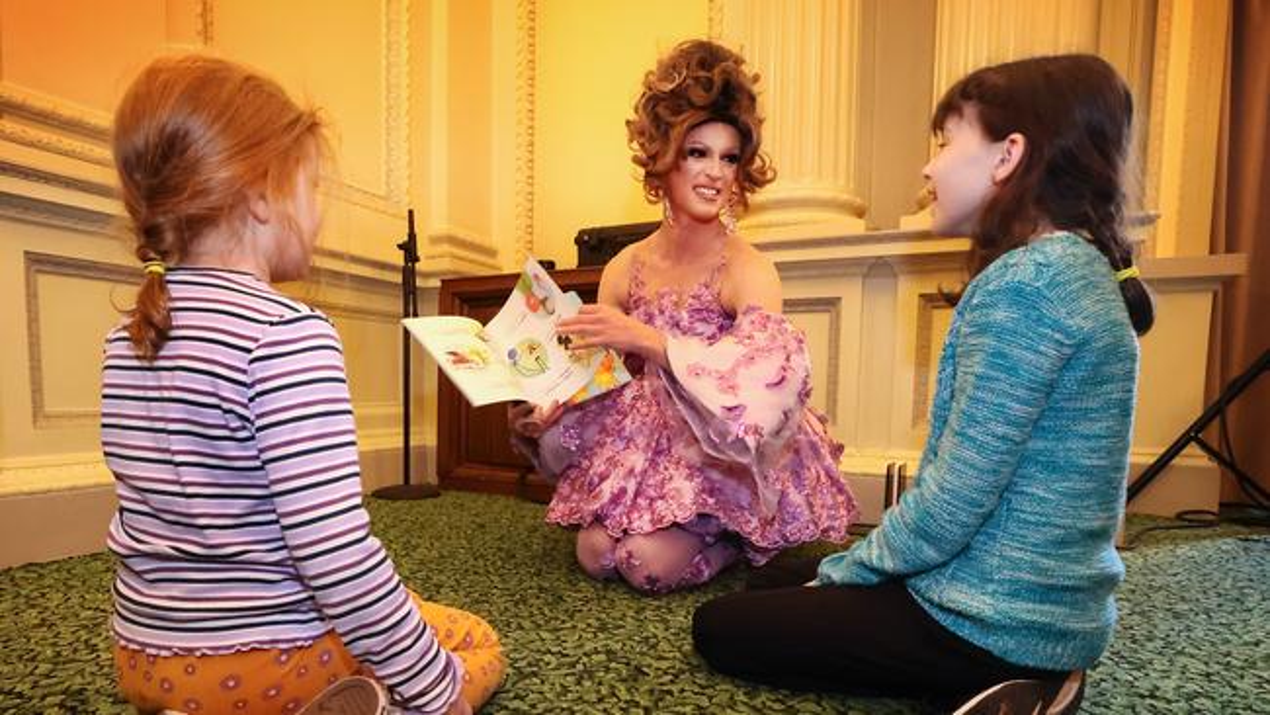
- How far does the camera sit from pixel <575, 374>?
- Roughly 1.49 m from the viewpoint.
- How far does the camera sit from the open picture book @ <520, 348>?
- Roughly 1.44 m from the viewpoint.
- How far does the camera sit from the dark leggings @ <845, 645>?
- Roughly 1.03 m from the viewpoint.
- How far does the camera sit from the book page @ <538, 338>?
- Roughly 1.46 m from the viewpoint.
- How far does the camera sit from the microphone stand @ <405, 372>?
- Roughly 2.49 m from the viewpoint.
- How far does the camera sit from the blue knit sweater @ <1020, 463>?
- Roughly 0.97 m from the viewpoint.
